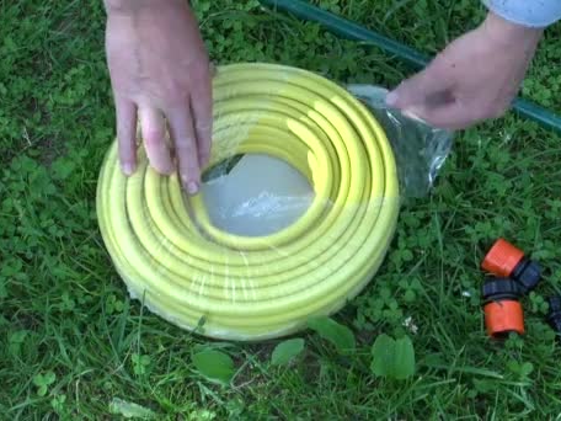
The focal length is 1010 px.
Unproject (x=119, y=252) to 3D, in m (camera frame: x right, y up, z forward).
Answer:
(-0.38, -0.10, 2.40)

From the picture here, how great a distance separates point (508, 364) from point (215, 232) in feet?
2.52

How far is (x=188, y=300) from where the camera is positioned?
7.63ft

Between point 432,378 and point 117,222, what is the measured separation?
84cm

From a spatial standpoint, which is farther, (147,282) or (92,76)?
(92,76)

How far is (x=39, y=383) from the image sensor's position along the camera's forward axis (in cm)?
239

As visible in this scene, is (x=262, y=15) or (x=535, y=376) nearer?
(x=535, y=376)

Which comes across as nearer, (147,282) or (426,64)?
(147,282)

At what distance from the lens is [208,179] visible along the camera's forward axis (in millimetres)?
2652

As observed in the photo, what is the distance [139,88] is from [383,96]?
79 cm

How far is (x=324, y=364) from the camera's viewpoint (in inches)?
93.6

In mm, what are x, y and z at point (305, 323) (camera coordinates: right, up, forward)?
(60, -266, 2377)

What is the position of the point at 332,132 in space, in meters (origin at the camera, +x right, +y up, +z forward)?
(0.13, 0.20, 2.56)

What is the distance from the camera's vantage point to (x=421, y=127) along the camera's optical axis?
104 inches

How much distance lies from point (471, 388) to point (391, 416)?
21 cm

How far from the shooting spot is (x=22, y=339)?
8.00 ft

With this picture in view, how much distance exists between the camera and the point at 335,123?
2.56 metres

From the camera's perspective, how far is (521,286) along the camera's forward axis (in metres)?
2.48

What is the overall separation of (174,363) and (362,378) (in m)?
0.45

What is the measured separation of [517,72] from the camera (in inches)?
82.6

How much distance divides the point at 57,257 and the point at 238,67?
678 mm
